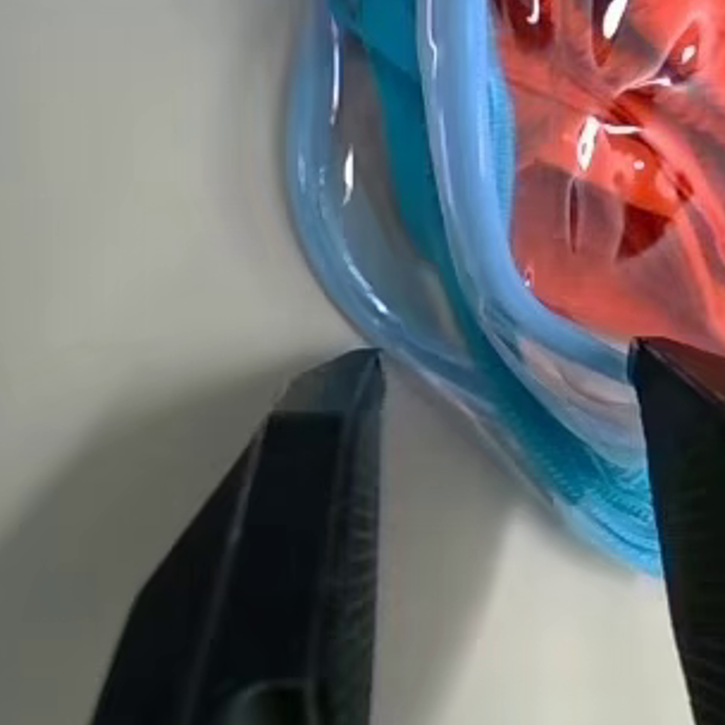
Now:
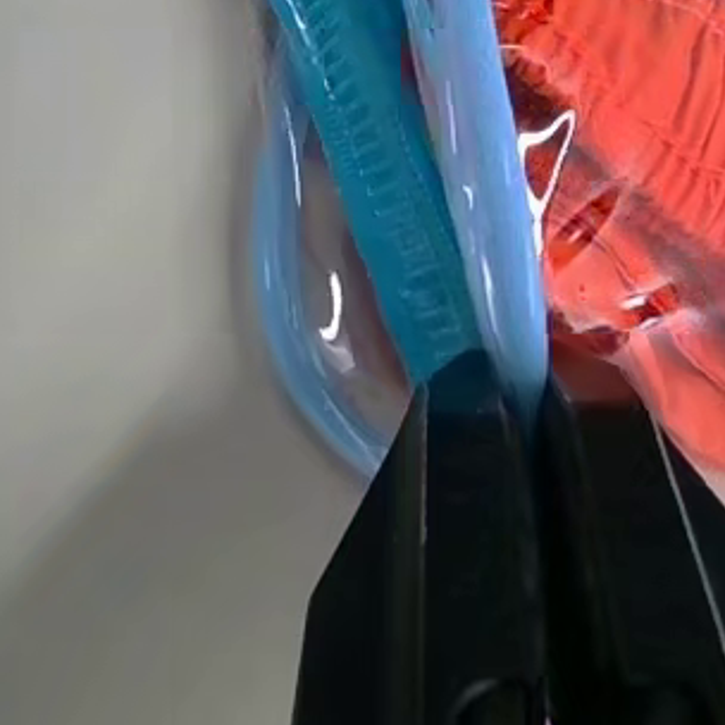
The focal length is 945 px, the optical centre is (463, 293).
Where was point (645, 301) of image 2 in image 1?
moved
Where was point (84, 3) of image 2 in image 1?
[107, 126]
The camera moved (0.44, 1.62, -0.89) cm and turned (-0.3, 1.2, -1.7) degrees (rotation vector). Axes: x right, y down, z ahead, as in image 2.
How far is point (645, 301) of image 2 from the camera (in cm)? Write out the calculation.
Match in image 1: it moved, so can't triangulate
Estimated depth ≈ 11.6 cm
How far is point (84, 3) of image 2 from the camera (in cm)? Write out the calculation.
Match in image 1: (107, 126)
Lens distortion: small
Without the rotation = (107, 126) rotated by (0.3, -1.2, 1.7) degrees = (89, 109)
Parallax in y = 109 - 3 = 106 px
Pixels from centre = 109 - 293 = -184 px
Depth = (focal length × move down - pixels from centre × move ahead) / parallax = (945 × 1.62 - (-184) × (-0.89)) / 106 = (1530.9 - 163.76) / 106 = 1367.14 / 106 = 12.9 cm
